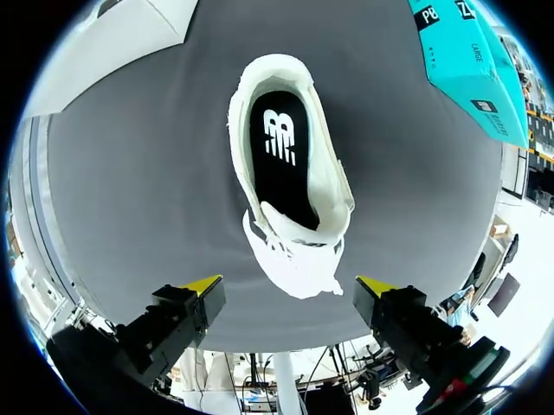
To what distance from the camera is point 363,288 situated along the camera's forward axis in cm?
9.0

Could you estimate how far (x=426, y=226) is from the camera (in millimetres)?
305

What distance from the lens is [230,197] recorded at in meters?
0.226

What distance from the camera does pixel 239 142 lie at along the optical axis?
5.16 inches

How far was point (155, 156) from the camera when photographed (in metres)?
0.186

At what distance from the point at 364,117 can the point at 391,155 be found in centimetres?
7.3

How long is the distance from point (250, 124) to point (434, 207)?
370mm

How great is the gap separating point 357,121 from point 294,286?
0.784 feet

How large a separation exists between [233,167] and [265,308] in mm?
261

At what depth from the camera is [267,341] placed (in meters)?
0.366

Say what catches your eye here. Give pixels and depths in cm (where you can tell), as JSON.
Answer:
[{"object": "black insole", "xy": [281, 156], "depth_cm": 18.0}, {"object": "teal box", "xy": [467, 60]}]

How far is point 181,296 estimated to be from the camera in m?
0.064

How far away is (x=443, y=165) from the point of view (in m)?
0.258

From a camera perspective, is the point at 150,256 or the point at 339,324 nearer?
the point at 150,256

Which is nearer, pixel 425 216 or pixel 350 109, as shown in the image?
pixel 350 109

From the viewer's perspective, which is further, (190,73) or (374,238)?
(374,238)

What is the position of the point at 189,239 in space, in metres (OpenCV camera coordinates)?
(-0.149, 0.039, 0.238)

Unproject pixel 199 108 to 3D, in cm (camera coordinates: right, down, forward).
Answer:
(-11.1, -12.8, 17.6)
